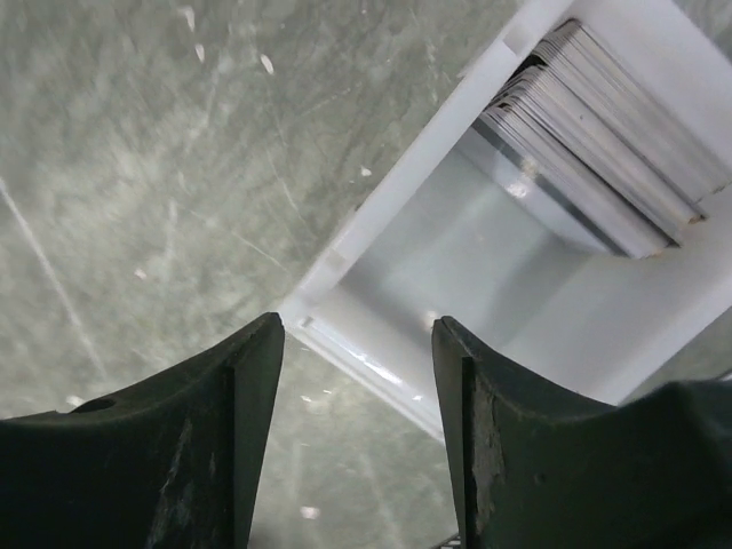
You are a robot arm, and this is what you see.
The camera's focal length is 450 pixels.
Estimate how far pixel (152, 72) lies from the white tray located at (389, 217) in the physical scene.
(A) 0.149 metres
(B) 0.597 metres
(C) 0.375 metres
(D) 0.236 metres
(A)

Estimate how far from the lens the white tray located at (389, 217) is.
(A) 1.274 metres
(B) 0.304 metres
(C) 0.149 metres
(D) 0.623 metres
(C)

Would you say pixel (141, 403) or pixel (370, 332) is farther from the camera?
(A) pixel (141, 403)
(B) pixel (370, 332)
(B)

Is the camera more than 0.1 metres away from pixel (152, 72)?
(A) No
(B) Yes
(B)

Range to pixel (284, 477)?
(A) 0.068 metres
(B) 0.109 metres
(C) 0.280 metres
(D) 0.175 metres
(C)

For the log: distance between pixel (201, 145) and pixel (371, 185)?
(A) 0.724 metres
(B) 0.356 metres
(C) 0.086 metres
(D) 0.175 metres
(C)

How far away from the viewer does pixel (371, 185) sit?
(A) 0.224 metres
(B) 0.367 metres
(A)

Pixel (280, 395) is further than pixel (201, 145) by how much?
(A) 0.017 metres
(B) 0.026 metres
(C) 0.041 metres
(D) 0.011 metres
(C)

